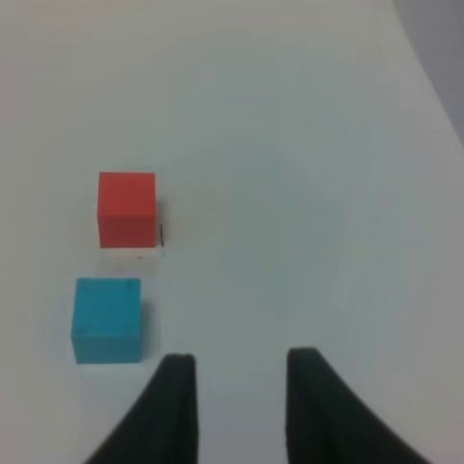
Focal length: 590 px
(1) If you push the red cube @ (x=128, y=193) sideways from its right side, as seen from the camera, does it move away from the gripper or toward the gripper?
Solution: Away from the gripper.
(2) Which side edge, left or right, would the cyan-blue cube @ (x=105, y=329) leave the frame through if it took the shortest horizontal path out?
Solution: Left.
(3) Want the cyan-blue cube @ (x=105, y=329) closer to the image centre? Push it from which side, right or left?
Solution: Left.
